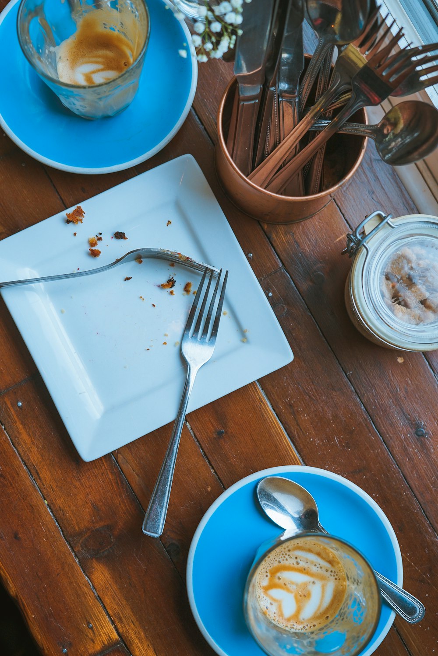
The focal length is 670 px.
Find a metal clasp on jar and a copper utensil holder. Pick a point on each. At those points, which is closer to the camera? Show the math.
Metal clasp on jar: at (362, 233), depth ≈ 45.1 cm
Copper utensil holder: at (275, 203), depth ≈ 40.7 cm
Depths: 40.7 < 45.1
Answer: copper utensil holder
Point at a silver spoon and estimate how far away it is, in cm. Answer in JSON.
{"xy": [306, 518], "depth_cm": 43.3}
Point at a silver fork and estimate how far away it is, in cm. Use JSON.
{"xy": [194, 359], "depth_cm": 44.6}
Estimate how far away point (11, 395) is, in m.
0.456
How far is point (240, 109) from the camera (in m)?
0.407
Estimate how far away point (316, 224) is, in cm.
46.8
